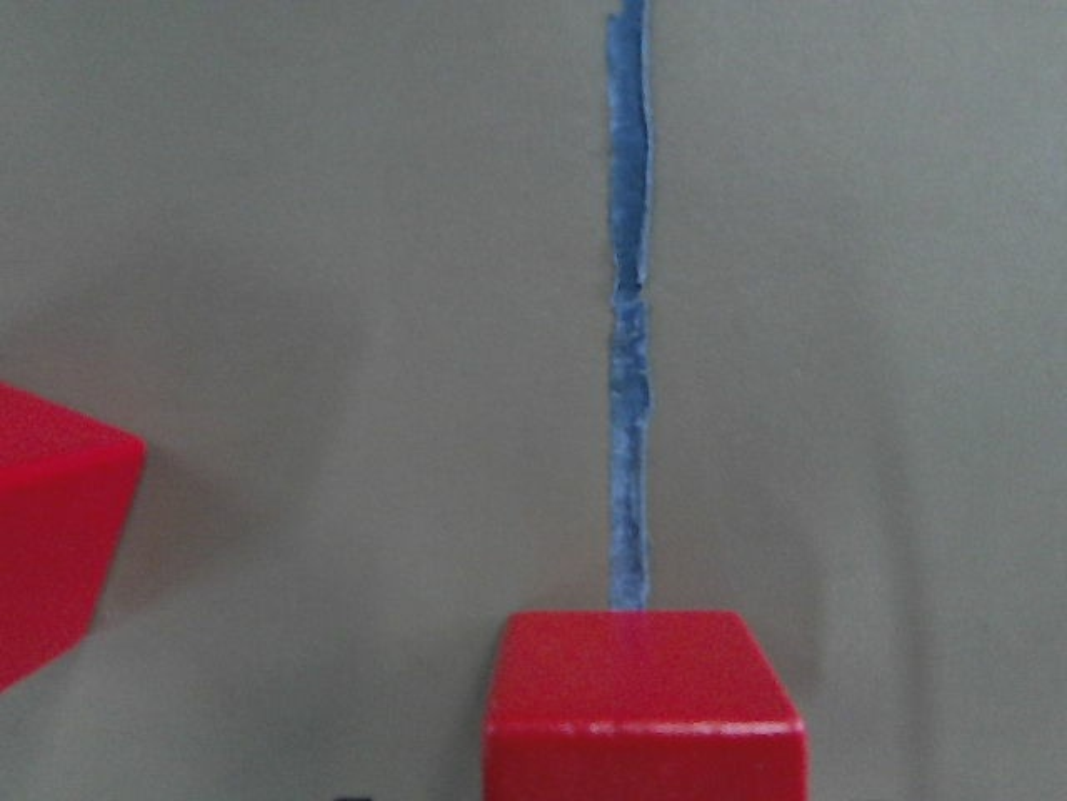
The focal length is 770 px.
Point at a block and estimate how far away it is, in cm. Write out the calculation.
Pixel: (612, 705)
Endpoints: (489, 705), (792, 705)
Apparent size = 792 − 489 = 303 px
Physical size ≈ 4.7 cm
Depth = focal length × physical size / apparent size = 770 × 4.7 / 303 = 11.9 cm
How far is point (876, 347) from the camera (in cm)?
16.2
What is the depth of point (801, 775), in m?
0.113
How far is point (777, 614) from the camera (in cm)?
16.6
